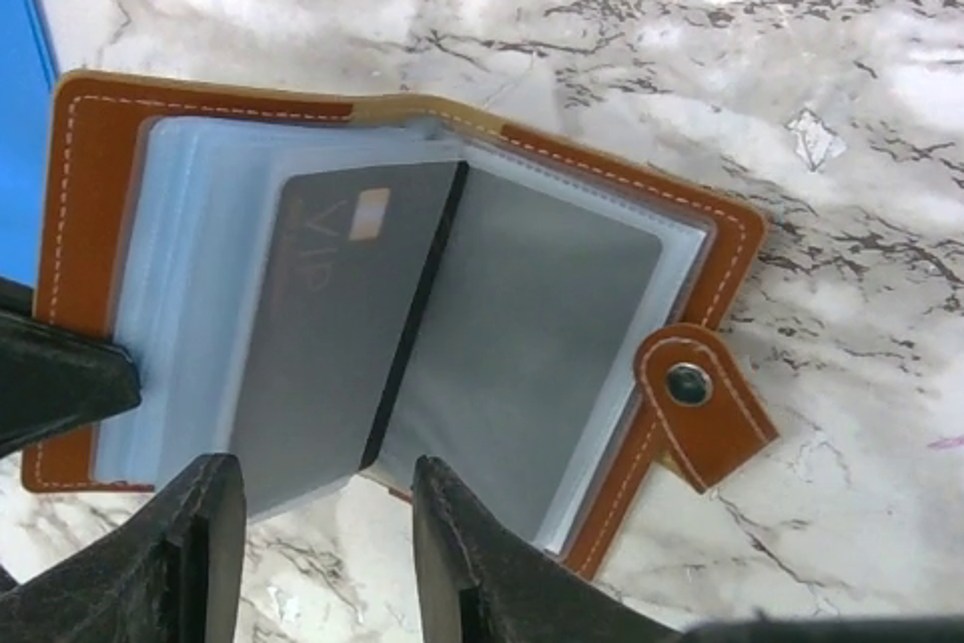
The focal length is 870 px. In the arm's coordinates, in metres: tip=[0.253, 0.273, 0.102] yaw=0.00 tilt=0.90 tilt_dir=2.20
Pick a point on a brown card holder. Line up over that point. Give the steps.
Brown card holder: at (702, 427)
Where the gripper would land: (536, 389)
Error right in the image ≈ 0.042 m
Error up in the image ≈ -0.001 m
Image right, in the arm's axes = (cos(yaw), sin(yaw)) = (cos(0.00), sin(0.00)) = (1.000, 0.000)
Image up, in the arm's axes = (-sin(yaw), cos(yaw)) = (0.000, 1.000)
Move = error right * image right + error up * image up = 0.042 * (1.000, 0.000) + (-0.001) * (0.000, 1.000) = (0.042, -0.001) m
Goal = tip + move = (0.253, 0.273) + (0.042, -0.001) = (0.295, 0.272) m
Distance to move = sqrt(0.042^2 + (-0.001)^2) = 0.042 m
Already lined up (within 0.02 m)? 0.042 >= 0.02, so no
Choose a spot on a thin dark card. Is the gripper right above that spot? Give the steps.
Thin dark card: at (359, 213)
Where the gripper would land: (536, 389)
Error right in the image ≈ -0.023 m
Error up in the image ≈ 0.044 m
Image right, in the arm's axes = (cos(yaw), sin(yaw)) = (cos(0.00), sin(0.00)) = (1.000, 0.000)
Image up, in the arm's axes = (-sin(yaw), cos(yaw)) = (0.000, 1.000)
Move = error right * image right + error up * image up = -0.023 * (1.000, 0.000) + 0.044 * (0.000, 1.000) = (-0.023, 0.044) m
Goal = tip + move = (0.253, 0.273) + (-0.023, 0.044) = (0.230, 0.317) m
Distance to move = sqrt((-0.023)^2 + 0.044^2) = 0.050 m
Lined up (within 0.02 m)? 0.050 >= 0.02, so no
